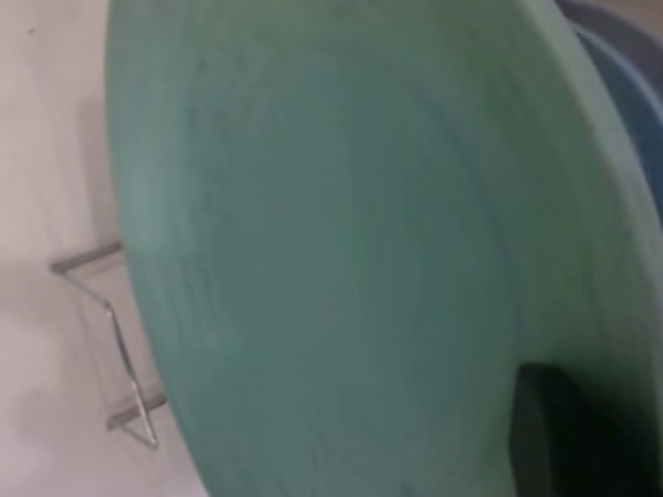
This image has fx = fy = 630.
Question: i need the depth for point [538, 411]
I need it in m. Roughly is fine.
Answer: 0.11 m.

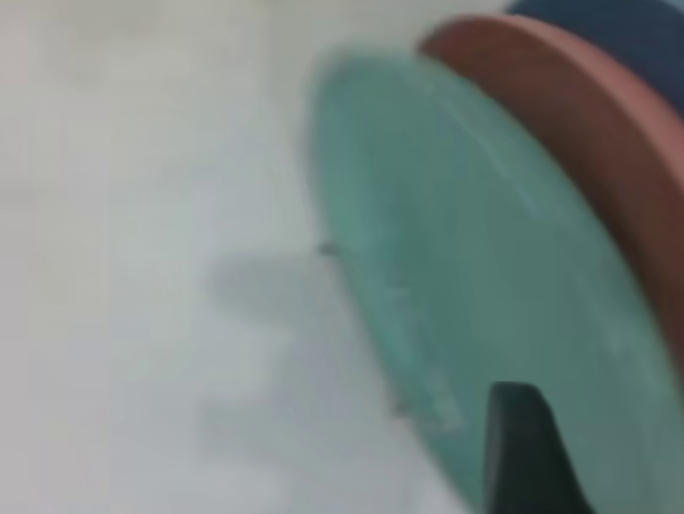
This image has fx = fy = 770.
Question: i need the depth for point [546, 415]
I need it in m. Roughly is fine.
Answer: 0.11 m.

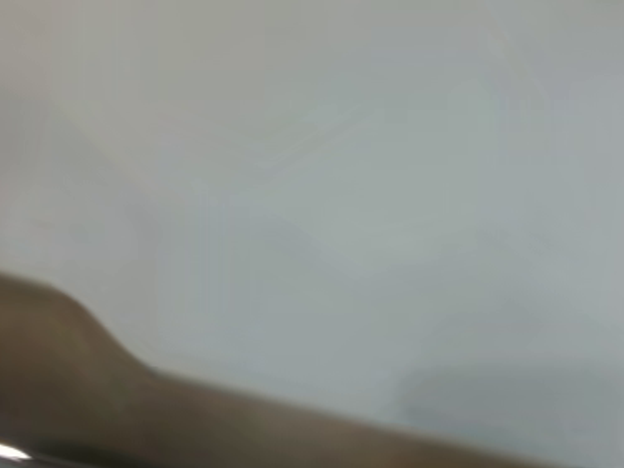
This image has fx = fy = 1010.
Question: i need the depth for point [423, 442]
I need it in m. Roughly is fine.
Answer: 0.42 m.

